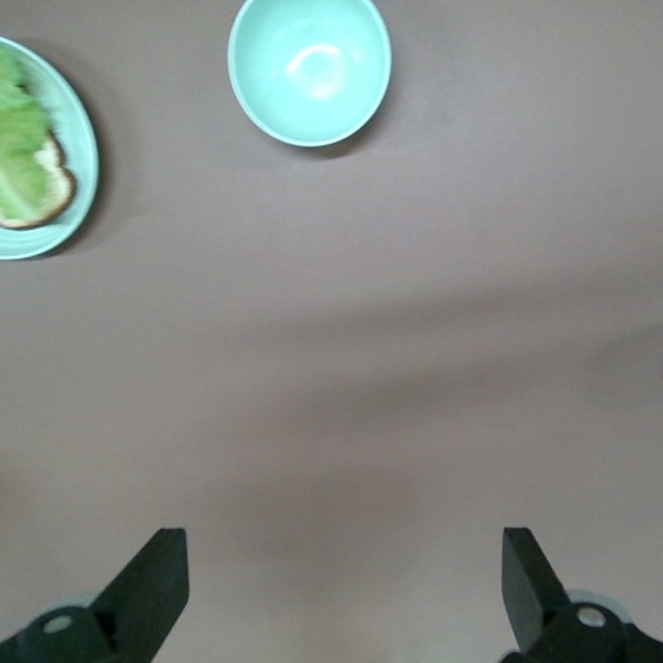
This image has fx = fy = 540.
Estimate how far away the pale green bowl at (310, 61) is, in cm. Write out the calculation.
True size ~ 13.5 cm
Edges: (229, 73), (390, 73)
Size in pixels = 390 - 229 = 161 px
Depth = focal length * true size / size in pixels = 540 * 13.5 / 161 = 45.3 cm
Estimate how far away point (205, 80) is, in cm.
49.7
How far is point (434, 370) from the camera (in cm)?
56.4
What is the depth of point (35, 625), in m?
0.104
